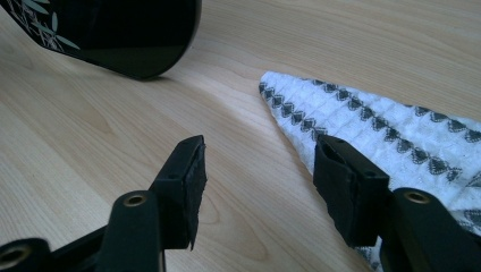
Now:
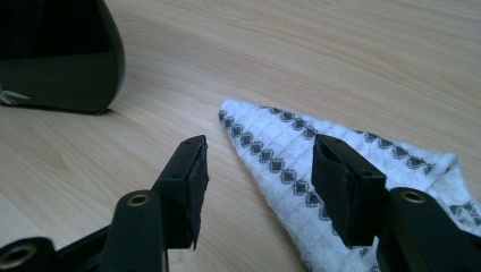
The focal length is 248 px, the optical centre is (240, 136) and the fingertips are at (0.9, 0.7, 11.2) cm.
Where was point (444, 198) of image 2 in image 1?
out of view
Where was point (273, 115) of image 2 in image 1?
[316, 86]
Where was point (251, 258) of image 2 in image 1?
[289, 225]
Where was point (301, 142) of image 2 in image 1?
[345, 111]
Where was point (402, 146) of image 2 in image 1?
[458, 120]
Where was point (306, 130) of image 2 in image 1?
[351, 101]
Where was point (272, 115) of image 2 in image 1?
[315, 86]
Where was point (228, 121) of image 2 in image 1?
[269, 92]
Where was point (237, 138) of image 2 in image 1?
[278, 108]
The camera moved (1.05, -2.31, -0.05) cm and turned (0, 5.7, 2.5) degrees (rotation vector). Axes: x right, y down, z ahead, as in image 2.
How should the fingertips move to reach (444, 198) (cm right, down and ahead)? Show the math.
In image 1: out of view, so can't triangulate
Estimated depth ≈ 15.7 cm
Right of the camera ≈ 13.1 cm
Down from the camera ≈ 4.0 cm
Offset = (right, down, depth) - fingertips = (13.1, 4.0, 15.7) - (0.9, 0.7, 11.2) = (12.2, 3.3, 4.5) cm
Is that point where the fingertips would close? no
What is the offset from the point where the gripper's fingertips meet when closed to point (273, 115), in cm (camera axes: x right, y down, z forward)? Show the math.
In image 1: (316, 86)
Lens distortion: small
With the camera's turn undone = (316, 86) rotated by (0, -5.7, -2.5) degrees = (288, 85)
Shift in y = 85 - 115 = -30 px
Pixels from centre = 85 - 136 = -51 px
Depth = (focal length · move down - pixels from centre · move ahead) / shift = (248 · (-2.31) - (-51) · (-0.05)) / (-30) = (-572.88 - 2.55) / (-30) = -575.43 / (-30) = 19.2 cm
Right of the camera = (x - centre x) · depth / focal length = (273 - 240) · 19.2 / 248 = 2.6 cm
Down from the camera = (y - centre y) · depth / focal length = (115 - 136) · 19.2 / 248 = -1.6 cm
Offset = (right, down, depth) - fingertips = (2.6, -1.6, 19.2) - (0.9, 0.7, 11.2) = (1.7, -2.3, 8.0) cm
Is that point where the fingertips would close? no
